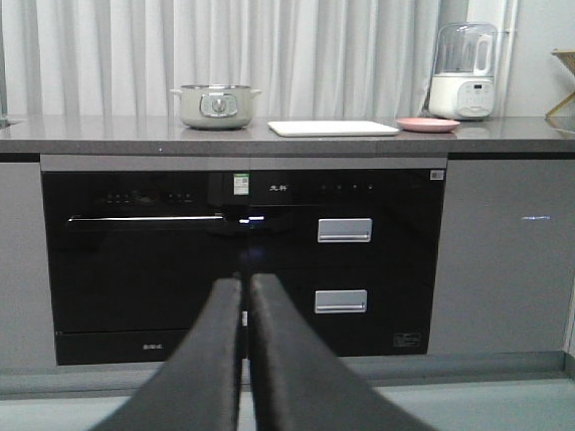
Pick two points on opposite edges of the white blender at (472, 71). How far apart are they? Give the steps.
Actual span ≈ 23.1 cm
Edge pixels: (433, 65), (495, 75)
Span in the image = √((495 − 433)² + (75 − 65)²) = 63 px
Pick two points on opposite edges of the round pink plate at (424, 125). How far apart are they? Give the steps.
Actual span ≈ 18.1 cm
Edge pixels: (398, 125), (458, 125)
Span in the image = 458 − 398 = 60 px
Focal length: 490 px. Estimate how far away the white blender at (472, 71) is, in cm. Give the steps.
Depth = focal length × actual span ÷ span in the image = 490 × 23.1 ÷ 63 = 179.7 cm
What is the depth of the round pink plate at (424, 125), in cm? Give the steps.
Depth = focal length × actual span ÷ span in the image = 490 × 18.1 ÷ 60 = 147.8 cm
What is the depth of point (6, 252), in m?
1.420
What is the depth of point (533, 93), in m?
2.050
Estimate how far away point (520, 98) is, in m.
2.050
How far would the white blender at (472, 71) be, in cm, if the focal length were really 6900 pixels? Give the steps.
Depth = focal length × actual span ÷ span in the image = 6900 × 23.1 ÷ 63 = 2530.0 cm
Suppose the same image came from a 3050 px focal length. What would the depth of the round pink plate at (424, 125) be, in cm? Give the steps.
Depth = focal length × actual span ÷ span in the image = 3050 × 18.1 ÷ 60 = 920.1 cm
